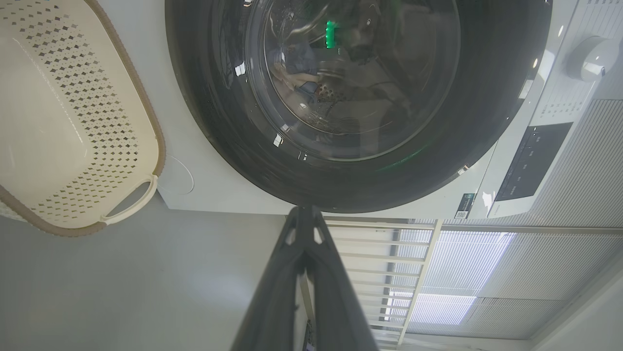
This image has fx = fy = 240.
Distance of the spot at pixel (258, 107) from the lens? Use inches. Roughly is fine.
15 inches.
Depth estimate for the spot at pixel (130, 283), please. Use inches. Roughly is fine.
19 inches.
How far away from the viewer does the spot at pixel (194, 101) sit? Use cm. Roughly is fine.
35 centimeters.
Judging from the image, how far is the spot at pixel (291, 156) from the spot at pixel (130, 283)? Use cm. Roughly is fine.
44 centimeters.
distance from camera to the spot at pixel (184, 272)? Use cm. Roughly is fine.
64 centimeters.
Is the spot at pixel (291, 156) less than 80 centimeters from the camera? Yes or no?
Yes.
